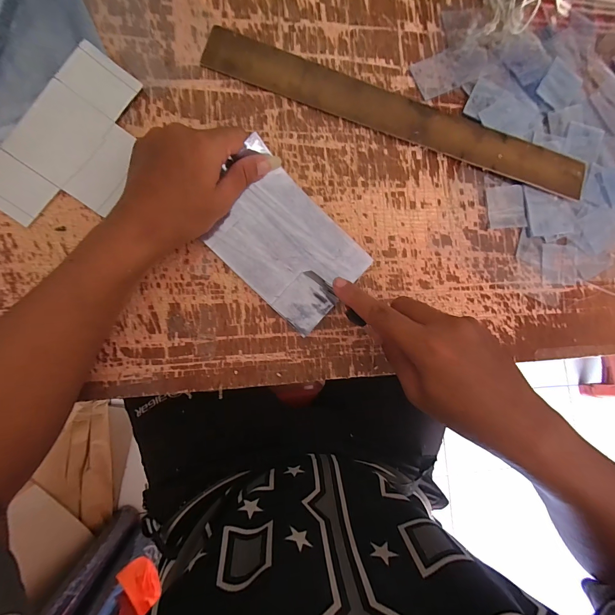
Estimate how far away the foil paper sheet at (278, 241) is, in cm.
31.3
